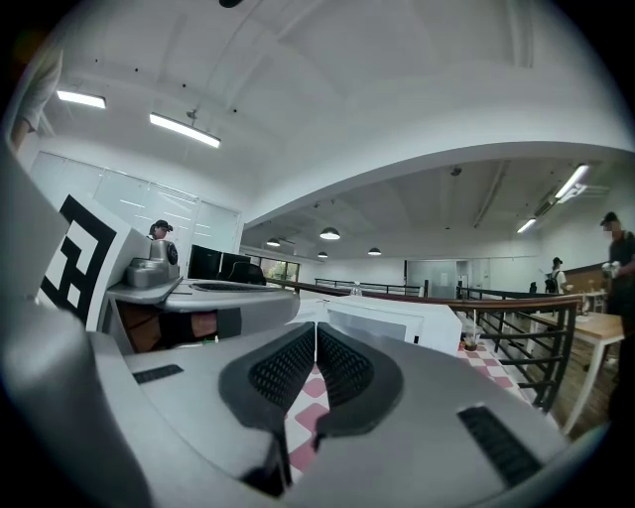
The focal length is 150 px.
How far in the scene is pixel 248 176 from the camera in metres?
3.338

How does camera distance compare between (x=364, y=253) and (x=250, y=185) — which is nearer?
(x=250, y=185)

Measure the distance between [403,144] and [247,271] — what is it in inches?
75.36

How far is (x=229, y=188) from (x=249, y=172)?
70.2cm

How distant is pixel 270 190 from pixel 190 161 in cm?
203.9

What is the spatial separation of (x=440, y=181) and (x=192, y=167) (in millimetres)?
5502

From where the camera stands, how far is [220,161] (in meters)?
2.822

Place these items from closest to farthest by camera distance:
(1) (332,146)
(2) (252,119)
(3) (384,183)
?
1. (1) (332,146)
2. (2) (252,119)
3. (3) (384,183)

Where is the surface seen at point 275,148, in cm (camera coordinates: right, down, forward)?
(-94.8, -229.2, 282.7)

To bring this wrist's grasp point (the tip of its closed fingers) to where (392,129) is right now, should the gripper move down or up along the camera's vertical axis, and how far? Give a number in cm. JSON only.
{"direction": "up", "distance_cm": 137.3}

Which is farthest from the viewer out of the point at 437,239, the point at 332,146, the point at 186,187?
the point at 437,239

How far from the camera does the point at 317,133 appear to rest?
2131mm

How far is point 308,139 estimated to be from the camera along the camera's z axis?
2.283 meters

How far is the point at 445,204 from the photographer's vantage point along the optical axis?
131.43 inches

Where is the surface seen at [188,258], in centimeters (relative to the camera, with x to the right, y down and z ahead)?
(-259.1, 11.5, 241.6)

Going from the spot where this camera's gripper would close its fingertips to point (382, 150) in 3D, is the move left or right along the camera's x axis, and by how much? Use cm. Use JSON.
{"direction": "right", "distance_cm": 65.8}

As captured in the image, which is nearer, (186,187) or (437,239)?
(186,187)

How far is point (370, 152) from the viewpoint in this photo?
138.1cm

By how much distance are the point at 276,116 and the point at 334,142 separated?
138.7 centimetres

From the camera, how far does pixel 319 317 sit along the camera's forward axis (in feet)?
1.690

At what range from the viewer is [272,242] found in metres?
5.626

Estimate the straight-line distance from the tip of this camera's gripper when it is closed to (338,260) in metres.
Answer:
6.104

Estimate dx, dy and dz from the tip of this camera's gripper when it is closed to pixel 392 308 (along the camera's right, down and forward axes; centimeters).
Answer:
(25.0, 12.9, 34.0)

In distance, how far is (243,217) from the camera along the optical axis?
3.265 meters

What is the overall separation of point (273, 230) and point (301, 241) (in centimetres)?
123.8

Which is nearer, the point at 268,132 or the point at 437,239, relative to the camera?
the point at 268,132

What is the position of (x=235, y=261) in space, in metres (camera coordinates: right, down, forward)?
(-0.984, 0.104, 1.642)
